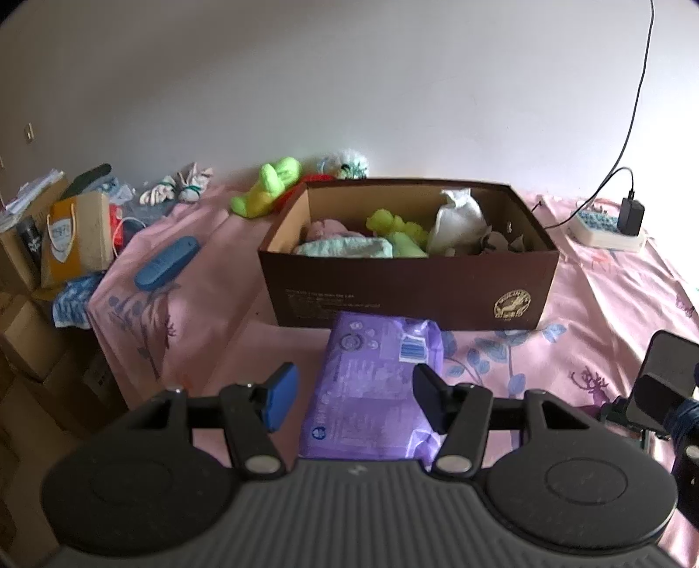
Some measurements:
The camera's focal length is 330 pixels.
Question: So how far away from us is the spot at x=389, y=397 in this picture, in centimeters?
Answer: 23.7 cm.

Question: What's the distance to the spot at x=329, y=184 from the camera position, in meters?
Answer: 0.472 m.

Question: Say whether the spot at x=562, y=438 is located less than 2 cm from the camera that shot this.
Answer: No.

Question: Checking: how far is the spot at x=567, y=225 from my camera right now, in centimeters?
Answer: 54.4 cm.

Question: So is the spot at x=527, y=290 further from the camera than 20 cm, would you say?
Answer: Yes.

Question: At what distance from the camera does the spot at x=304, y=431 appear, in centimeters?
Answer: 21.6 cm.

